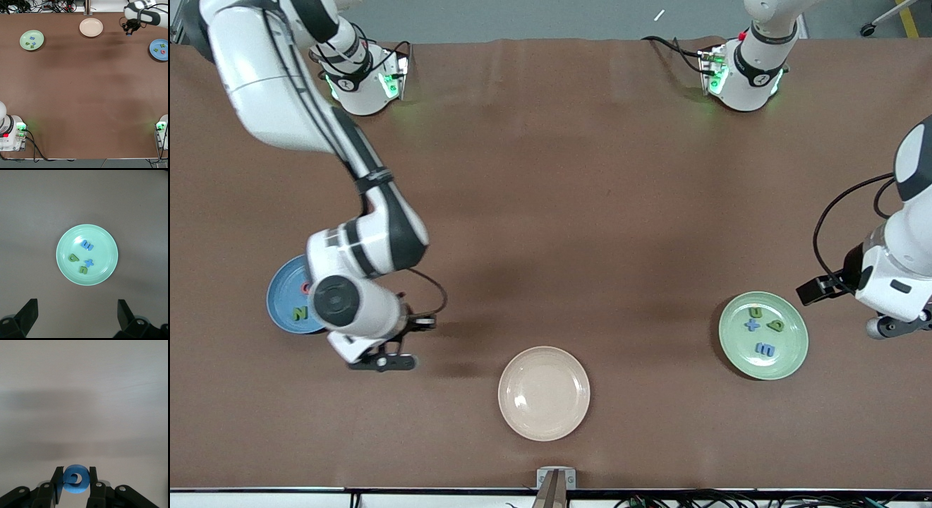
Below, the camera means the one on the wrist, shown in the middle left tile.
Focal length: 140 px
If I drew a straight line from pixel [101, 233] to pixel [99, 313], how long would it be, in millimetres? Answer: Straight line: 286 millimetres.
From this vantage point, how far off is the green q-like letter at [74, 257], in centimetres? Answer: I'd say 45.8 centimetres.
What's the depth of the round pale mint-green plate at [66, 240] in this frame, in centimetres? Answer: Its depth is about 44.7 centimetres.
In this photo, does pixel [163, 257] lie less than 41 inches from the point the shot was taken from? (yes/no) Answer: Yes.
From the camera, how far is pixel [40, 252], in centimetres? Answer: 47.6 centimetres from the camera.
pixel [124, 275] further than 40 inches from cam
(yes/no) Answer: No.
